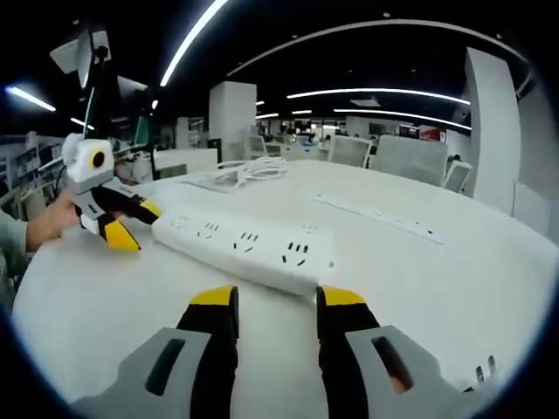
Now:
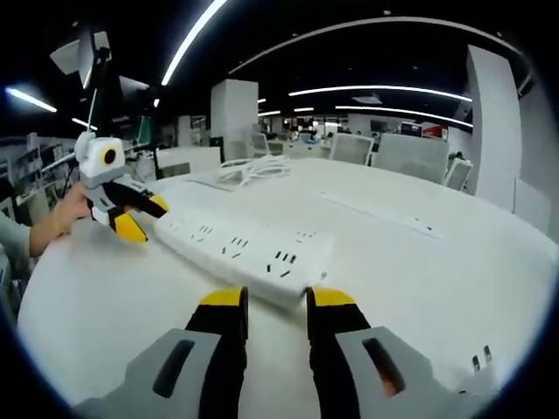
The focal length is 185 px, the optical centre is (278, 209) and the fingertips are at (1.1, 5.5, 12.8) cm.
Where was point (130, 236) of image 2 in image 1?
[121, 244]
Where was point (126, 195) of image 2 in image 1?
[115, 200]
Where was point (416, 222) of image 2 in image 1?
[416, 225]
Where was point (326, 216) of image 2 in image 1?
[323, 219]
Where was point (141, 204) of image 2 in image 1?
[131, 210]
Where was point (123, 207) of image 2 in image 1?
[113, 213]
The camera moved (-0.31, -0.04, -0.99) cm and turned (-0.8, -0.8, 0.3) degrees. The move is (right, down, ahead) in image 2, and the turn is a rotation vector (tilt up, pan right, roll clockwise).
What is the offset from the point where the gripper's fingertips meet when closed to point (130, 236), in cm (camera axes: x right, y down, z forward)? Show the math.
Same point in image 1: (121, 244)
Lens distortion: too large to triangulate
Estimated depth ~ 16.7 cm
Right of the camera ~ -17.7 cm
Down from the camera ~ 3.3 cm
Offset = (right, down, depth) - fingertips = (-17.7, 3.3, 16.7) - (1.1, 5.5, 12.8) = (-18.8, -2.2, 3.9) cm
Would the fingertips close on that exact spot? no
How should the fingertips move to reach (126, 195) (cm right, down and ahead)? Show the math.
Same point in image 1: (115, 200)
Lens distortion: too large to triangulate
Estimated depth ~ 18.9 cm
Right of the camera ~ -20.9 cm
Down from the camera ~ -1.9 cm
Offset = (right, down, depth) - fingertips = (-20.9, -1.9, 18.9) - (1.1, 5.5, 12.8) = (-22.0, -7.4, 6.1) cm
Would the fingertips close on that exact spot? no
